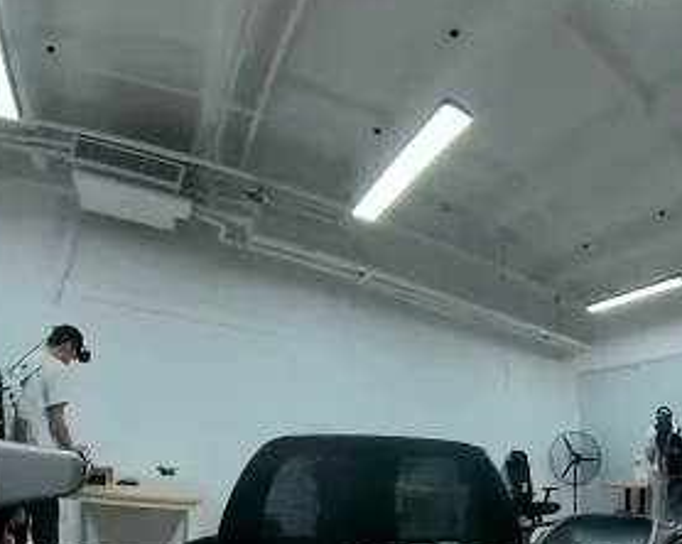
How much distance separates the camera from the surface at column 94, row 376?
299 centimeters, roughly.
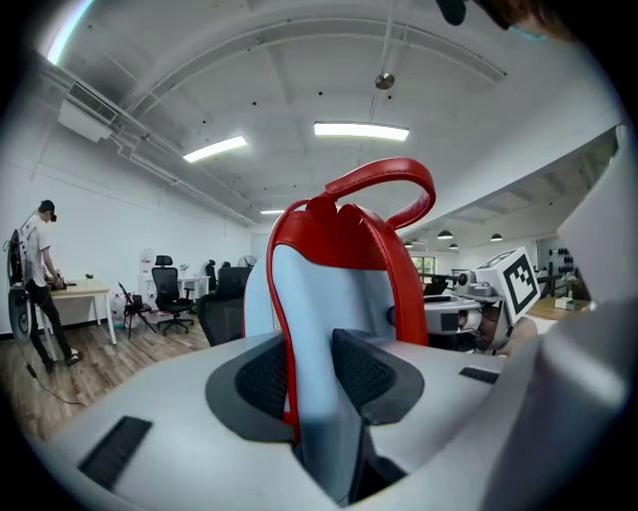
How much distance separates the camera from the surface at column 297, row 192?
531 centimeters, roughly.
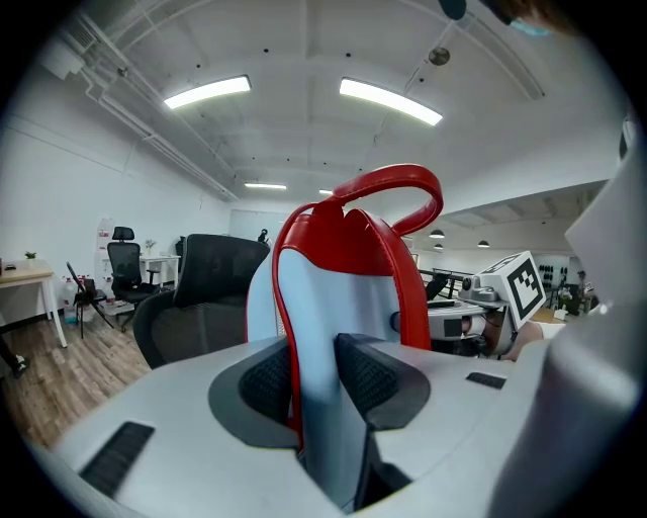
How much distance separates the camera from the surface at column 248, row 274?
48 centimeters, roughly.
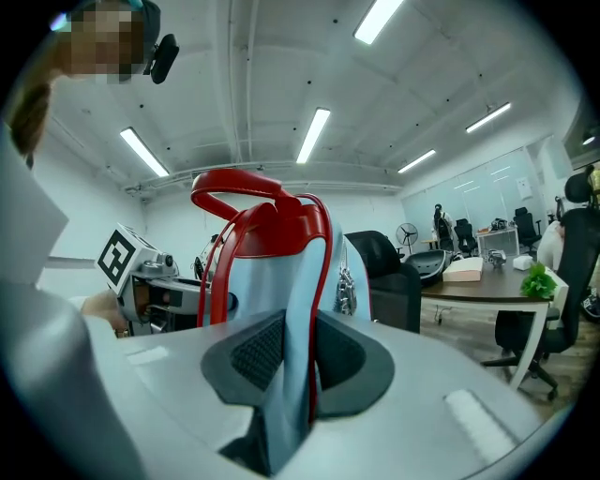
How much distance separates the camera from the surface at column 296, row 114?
227 centimeters, roughly.
